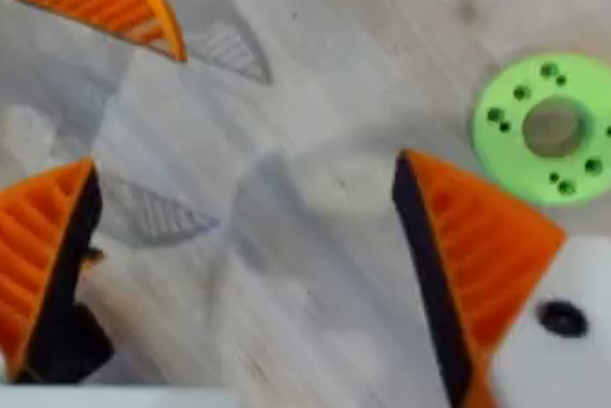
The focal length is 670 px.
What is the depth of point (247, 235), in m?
0.445
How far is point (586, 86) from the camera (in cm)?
37.8
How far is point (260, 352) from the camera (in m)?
0.447
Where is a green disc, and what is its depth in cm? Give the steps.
Location: (557, 127)
Edges: (557, 53), (557, 204)
Size in pixels = 204 − 53 = 151 px
True size ≈ 8.6 cm
Depth = focal length × true size / size in pixels = 670 × 8.6 / 151 = 38.2 cm
